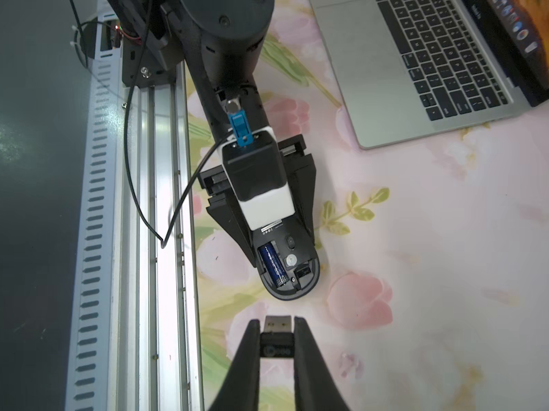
Query: What's the distance from my viewpoint to the surface at (340, 81)?
Result: approximately 12 inches
Query: Depth of the black mouse at (287, 264) from the viewer?
Result: approximately 9 inches
Query: Estimate the true distance between the surface at (81, 147) and the black mouse at (287, 264).
Result: approximately 12 inches
Query: Along the viewing direction, how far away is the surface at (413, 128)?
Result: approximately 11 inches
Query: The wireless mouse receiver at (277, 343) or the surface at (100, 300): which one is farther away from the camera?
Result: the surface at (100, 300)
Query: Depth to the surface at (81, 147), please.
Result: approximately 12 inches
Query: The surface at (55, 156): how much farther than the surface at (39, 323)?
Result: approximately 2 inches
Query: If I'm looking through this camera, how far away is the surface at (21, 209)?
Result: approximately 11 inches
